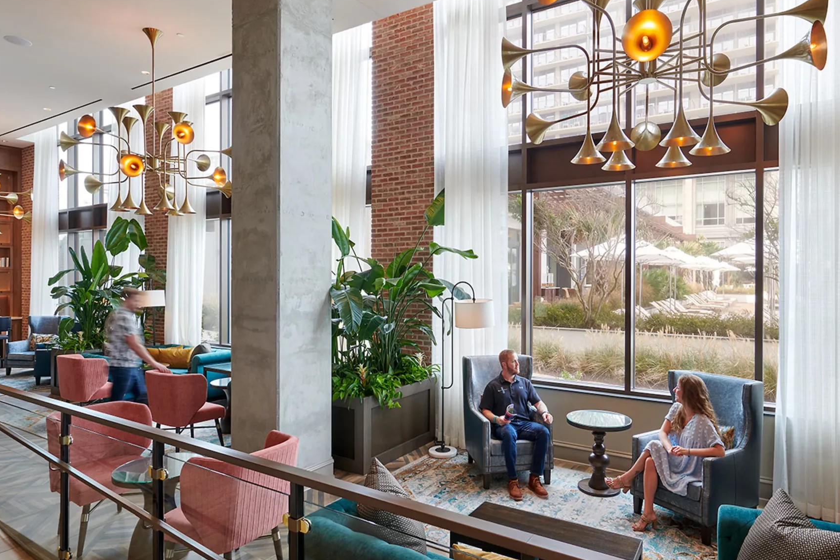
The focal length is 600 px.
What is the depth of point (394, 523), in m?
1.767
